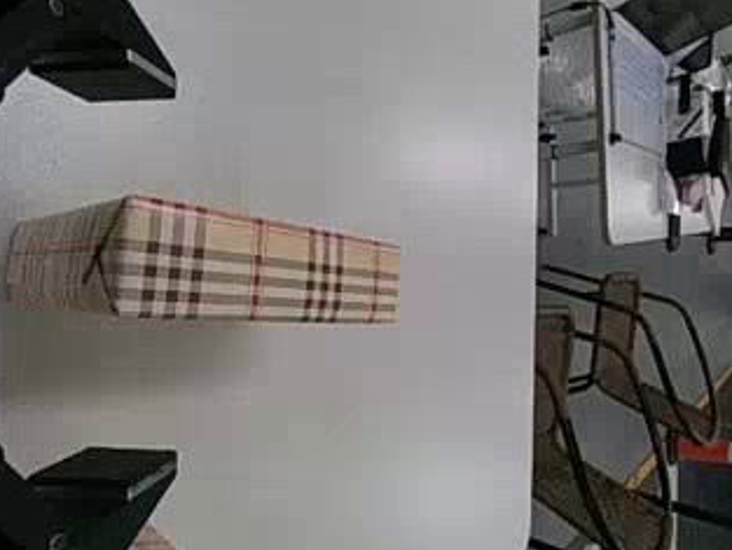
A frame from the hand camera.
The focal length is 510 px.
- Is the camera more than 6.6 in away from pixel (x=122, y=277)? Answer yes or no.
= No
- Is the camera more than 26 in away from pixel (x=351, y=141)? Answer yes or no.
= No
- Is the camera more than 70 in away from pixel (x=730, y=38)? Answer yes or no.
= No
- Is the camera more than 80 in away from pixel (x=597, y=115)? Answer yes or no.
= No
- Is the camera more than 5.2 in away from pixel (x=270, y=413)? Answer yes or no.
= Yes
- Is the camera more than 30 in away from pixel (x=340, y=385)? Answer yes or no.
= No
